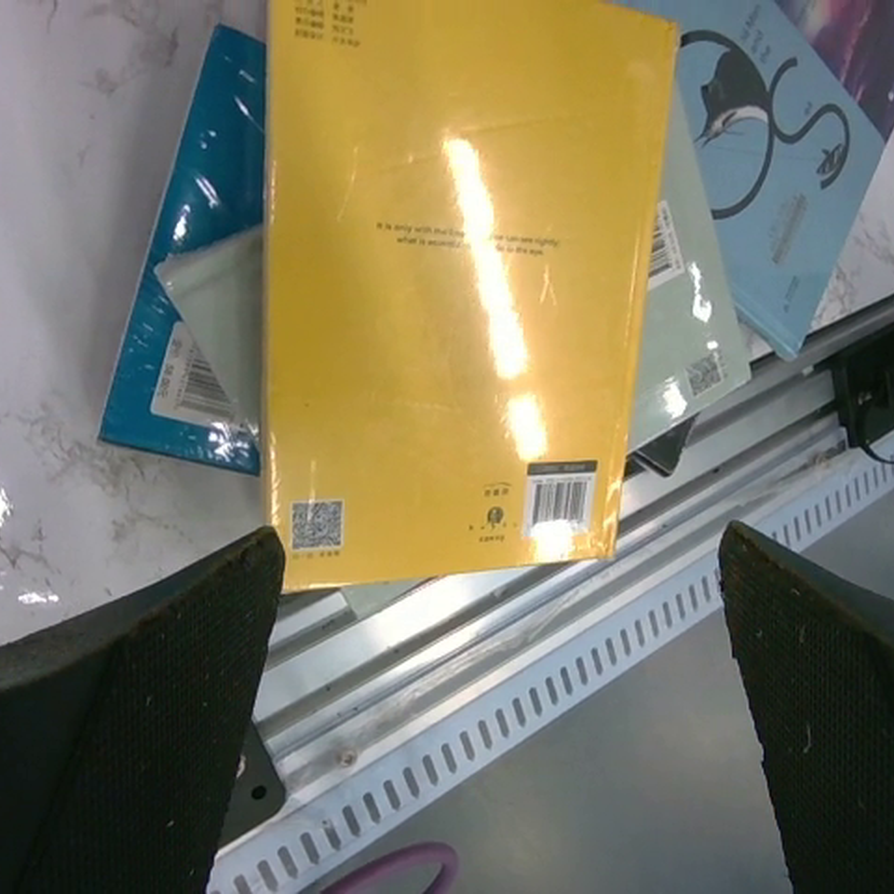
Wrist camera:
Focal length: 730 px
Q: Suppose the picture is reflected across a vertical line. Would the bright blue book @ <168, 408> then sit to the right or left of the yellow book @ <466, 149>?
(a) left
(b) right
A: b
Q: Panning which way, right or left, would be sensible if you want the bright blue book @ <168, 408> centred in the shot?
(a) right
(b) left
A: b
